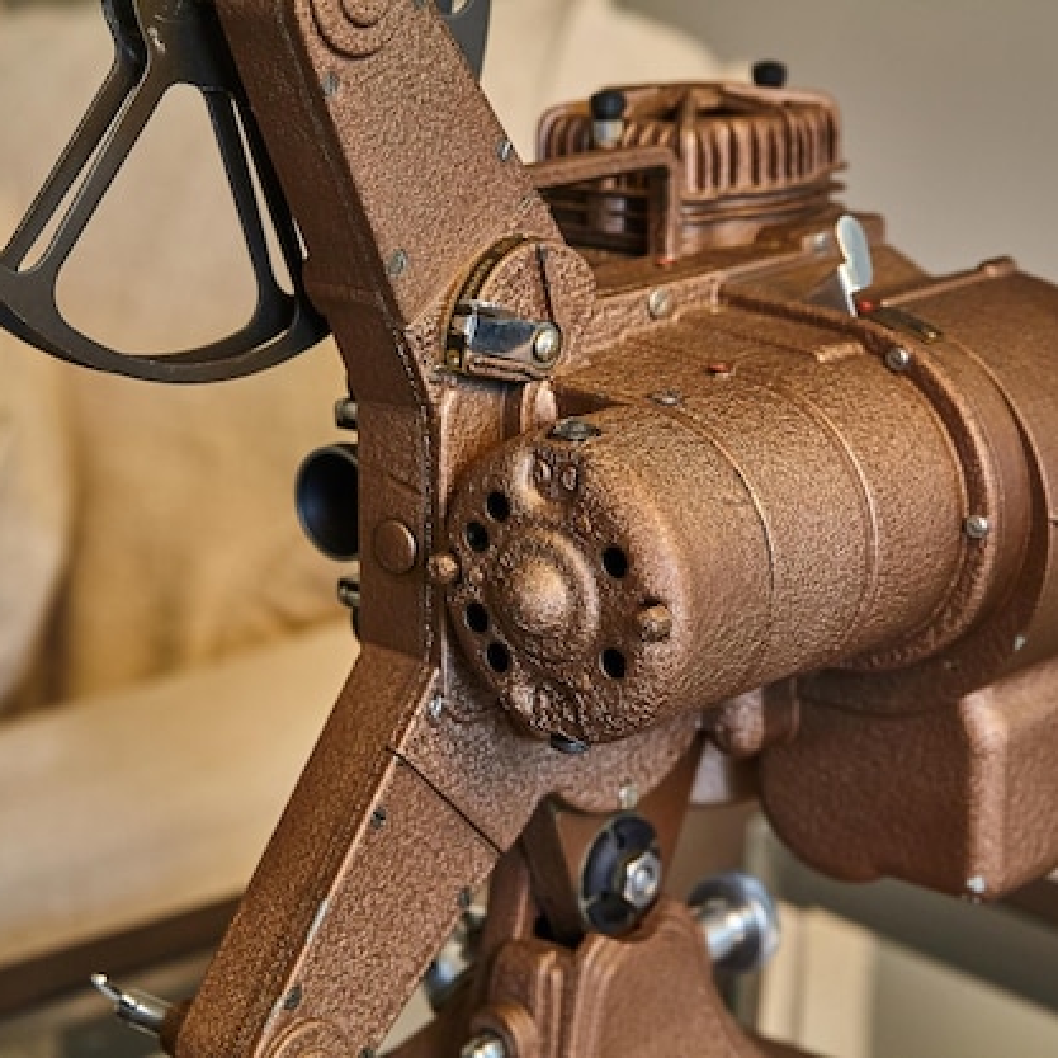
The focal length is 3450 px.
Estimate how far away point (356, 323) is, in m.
0.775
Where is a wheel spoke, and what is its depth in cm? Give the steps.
Pixel: (72, 161)
Opposite edges: (8, 265), (130, 64)
Apparent size = √((130 - 8)² + (265 - 64)²) = 235 px
Real size ≈ 5.1 cm
Distance = focal length × real size / apparent size = 3450 × 5.1 / 235 = 74.9 cm
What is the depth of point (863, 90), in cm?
123.3
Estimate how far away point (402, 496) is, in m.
0.784
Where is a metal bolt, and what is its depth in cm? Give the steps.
Pixel: (737, 922)
Opposite edges: (714, 876), (757, 967)
Apparent size = √((757 - 714)² + (967 - 876)²) = 101 px
Real size ≈ 2.7 cm
Distance = focal length × real size / apparent size = 3450 × 2.7 / 101 = 92.2 cm
